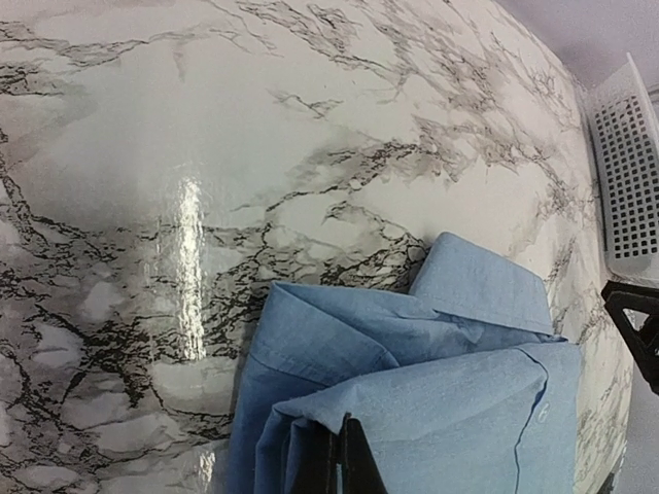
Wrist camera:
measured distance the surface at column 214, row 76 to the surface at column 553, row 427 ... 0.29 m.
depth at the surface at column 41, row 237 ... 0.09 m.
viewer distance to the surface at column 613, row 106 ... 0.35 m.
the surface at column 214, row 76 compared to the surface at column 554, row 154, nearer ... The surface at column 214, row 76.
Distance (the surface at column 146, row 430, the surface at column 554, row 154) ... 0.39 m.
